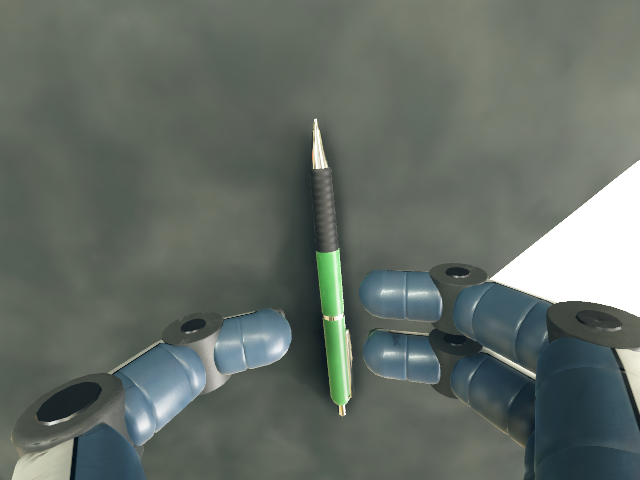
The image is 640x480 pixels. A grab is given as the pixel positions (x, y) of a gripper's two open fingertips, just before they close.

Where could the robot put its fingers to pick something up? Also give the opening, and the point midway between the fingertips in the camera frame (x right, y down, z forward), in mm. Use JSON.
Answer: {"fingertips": [[283, 304], [377, 267]], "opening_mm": 46, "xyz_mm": [4, 21, 145]}

